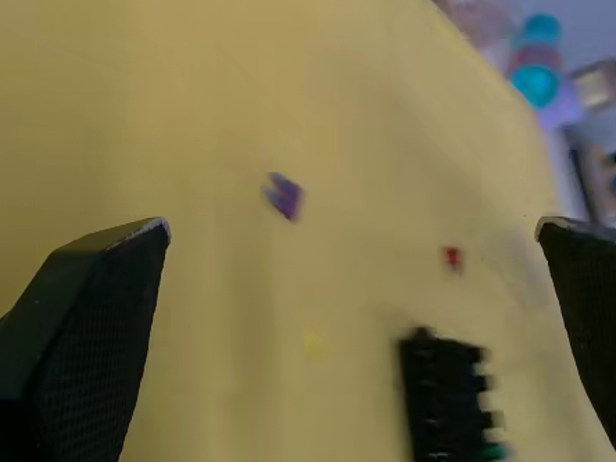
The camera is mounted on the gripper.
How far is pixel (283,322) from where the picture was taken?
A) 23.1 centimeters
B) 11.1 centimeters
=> A
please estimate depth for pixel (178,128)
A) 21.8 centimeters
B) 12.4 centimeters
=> A
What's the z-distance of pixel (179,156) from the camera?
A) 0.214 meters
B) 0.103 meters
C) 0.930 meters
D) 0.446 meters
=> A
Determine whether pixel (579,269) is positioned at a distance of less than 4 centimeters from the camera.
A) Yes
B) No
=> B
